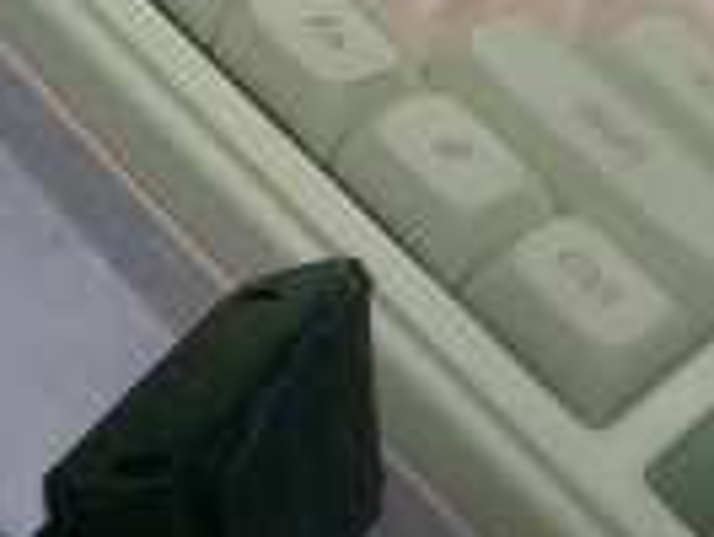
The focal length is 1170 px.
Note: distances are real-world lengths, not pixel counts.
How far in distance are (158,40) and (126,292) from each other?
32 mm

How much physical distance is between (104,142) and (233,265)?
0.027 meters

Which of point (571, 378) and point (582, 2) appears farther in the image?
point (582, 2)

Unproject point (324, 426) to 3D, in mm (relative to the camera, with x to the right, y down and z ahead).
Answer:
(-2, 12, 89)

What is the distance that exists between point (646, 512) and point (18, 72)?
107 mm

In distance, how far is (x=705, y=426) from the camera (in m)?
0.127

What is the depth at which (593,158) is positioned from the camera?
143mm

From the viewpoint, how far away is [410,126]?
0.473ft

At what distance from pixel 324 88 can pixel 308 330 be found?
66mm

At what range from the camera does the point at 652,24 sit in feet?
0.524

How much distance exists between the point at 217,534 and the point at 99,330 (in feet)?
0.291

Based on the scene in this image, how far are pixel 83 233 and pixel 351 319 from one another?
0.260ft

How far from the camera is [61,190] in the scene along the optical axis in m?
0.169

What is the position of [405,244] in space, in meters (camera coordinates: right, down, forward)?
(0.006, -0.003, 0.144)

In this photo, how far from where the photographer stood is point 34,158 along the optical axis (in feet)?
0.564

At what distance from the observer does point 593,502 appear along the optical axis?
124 mm

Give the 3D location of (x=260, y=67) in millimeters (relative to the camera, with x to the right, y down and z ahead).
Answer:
(-11, -25, 153)

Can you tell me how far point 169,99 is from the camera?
155 mm

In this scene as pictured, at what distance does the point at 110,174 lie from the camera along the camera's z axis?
0.557ft
